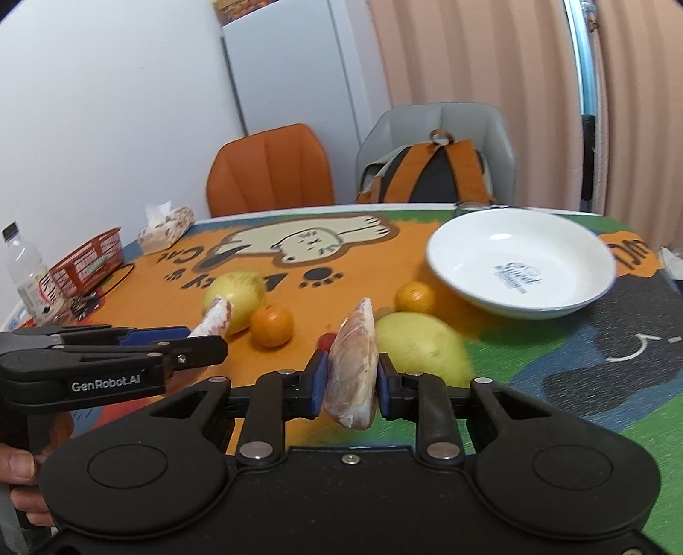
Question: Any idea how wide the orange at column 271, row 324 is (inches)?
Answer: It measures about 1.7 inches.

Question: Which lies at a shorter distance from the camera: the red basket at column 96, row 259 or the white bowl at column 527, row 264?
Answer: The white bowl, I think.

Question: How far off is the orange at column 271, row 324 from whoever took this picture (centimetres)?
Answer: Estimated at 28.4 centimetres.

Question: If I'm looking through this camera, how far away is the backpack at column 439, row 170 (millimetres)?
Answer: The camera is 730 millimetres from the backpack at column 439, row 170.

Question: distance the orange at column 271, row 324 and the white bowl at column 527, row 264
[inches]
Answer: 11.0 inches or so.

